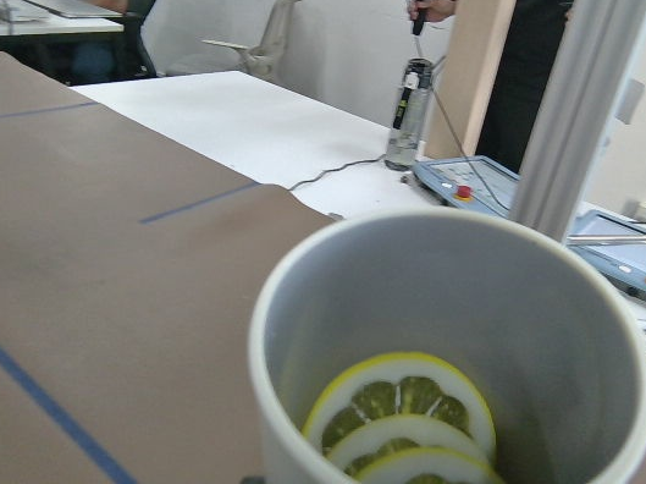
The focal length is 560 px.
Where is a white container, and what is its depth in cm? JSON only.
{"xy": [470, 289], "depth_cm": 16.0}
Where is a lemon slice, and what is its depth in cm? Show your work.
Pixel: (399, 383)
Edge pixels: (316, 401), (487, 407)
Size in the image = √((487 − 316)² + (407 − 401)²) = 171 px
Physical size ≈ 4.8 cm
Distance from the camera = focal length × physical size / size in the image = 560 × 4.8 / 171 = 15.7 cm
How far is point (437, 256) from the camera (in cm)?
16.0
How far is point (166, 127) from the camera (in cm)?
123.2
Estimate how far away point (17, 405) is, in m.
0.41
